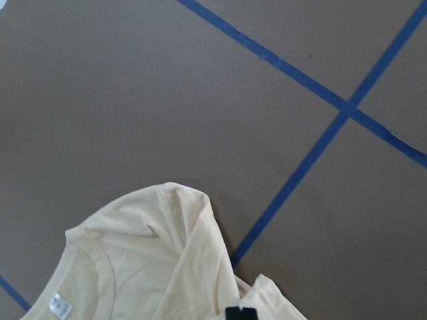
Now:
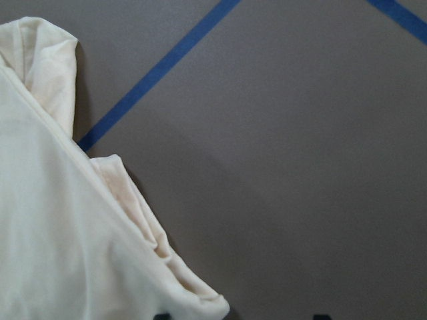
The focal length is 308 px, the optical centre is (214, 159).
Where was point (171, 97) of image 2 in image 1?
[281, 229]
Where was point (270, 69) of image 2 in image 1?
[347, 206]
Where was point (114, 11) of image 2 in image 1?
[225, 170]
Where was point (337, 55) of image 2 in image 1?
[391, 193]
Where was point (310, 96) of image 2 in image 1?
[377, 222]
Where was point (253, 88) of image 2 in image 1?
[337, 219]
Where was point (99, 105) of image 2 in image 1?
[231, 238]
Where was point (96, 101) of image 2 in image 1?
[228, 235]
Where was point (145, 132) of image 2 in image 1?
[268, 254]
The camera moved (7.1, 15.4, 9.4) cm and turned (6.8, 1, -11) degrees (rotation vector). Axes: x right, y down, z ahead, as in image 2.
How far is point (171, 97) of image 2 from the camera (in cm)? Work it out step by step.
Match in image 1: (281, 229)
Lens distortion: small
Without the rotation = (281, 229) rotated by (-6.8, -1, 11) degrees = (259, 280)
Parallax in y = 280 - 97 = 183 px
Pixels from centre = 280 - 159 = 121 px
Depth = (focal length × move down - pixels from centre × move ahead) / parallax = (308 × 15.4 - 121 × 9.4) / 183 = (4743.2 - 1137.4) / 183 = 3605.8 / 183 = 19.7 cm
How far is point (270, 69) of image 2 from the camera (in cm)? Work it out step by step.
Match in image 1: (347, 206)
Lens distortion: small
Without the rotation = (347, 206) rotated by (-6.8, -1, 11) degrees = (329, 268)
Parallax in y = 268 - 69 = 199 px
Pixels from centre = 268 - 159 = 109 px
Depth = (focal length × move down - pixels from centre × move ahead) / parallax = (308 × 15.4 - 109 × 9.4) / 199 = (4743.2 - 1024.6) / 199 = 3718.6 / 199 = 18.7 cm
